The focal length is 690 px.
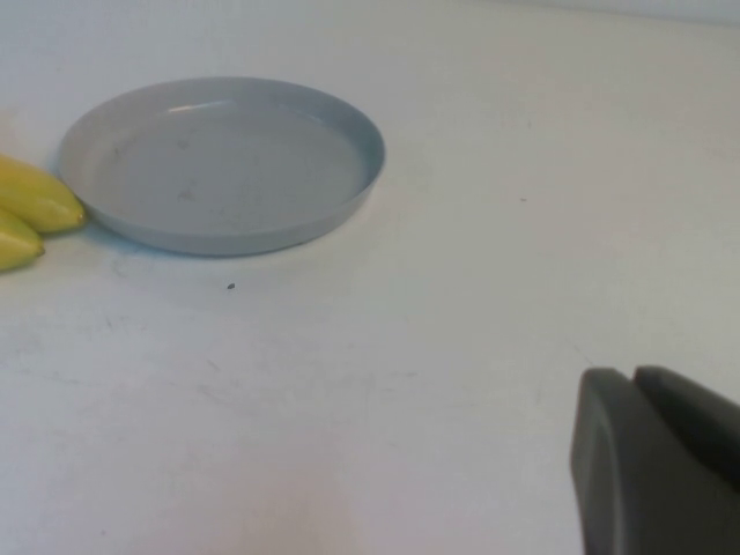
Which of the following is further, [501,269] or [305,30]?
[305,30]

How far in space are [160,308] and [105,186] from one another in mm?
115

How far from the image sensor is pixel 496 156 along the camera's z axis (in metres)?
0.493

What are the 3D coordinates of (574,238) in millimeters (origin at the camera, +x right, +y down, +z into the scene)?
(130, -28, 423)

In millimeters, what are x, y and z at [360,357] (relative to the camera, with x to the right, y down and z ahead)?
(0, 35, 336)

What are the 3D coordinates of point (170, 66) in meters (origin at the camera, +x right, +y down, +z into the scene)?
(-0.154, -0.177, 0.568)

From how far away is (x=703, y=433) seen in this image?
93 millimetres

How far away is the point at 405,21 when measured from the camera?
681mm

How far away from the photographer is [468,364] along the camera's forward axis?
0.337 metres

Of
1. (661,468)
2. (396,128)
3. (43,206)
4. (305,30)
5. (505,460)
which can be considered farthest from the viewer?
(305,30)

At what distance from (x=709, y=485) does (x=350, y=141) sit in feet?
1.389

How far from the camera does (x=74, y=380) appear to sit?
316 mm

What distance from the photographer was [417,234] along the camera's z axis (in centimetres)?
41.6

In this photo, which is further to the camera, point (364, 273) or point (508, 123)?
point (508, 123)

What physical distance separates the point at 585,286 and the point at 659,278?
47 millimetres

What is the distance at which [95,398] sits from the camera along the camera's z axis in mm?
309

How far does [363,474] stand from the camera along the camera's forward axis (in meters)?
0.288

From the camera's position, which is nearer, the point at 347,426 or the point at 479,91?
the point at 347,426

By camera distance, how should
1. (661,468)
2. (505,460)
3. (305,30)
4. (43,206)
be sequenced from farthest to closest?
(305,30), (43,206), (505,460), (661,468)

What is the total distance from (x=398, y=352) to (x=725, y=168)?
0.315 m

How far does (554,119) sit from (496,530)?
0.364m

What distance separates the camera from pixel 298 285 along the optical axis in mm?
374

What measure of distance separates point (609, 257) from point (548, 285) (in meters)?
0.051
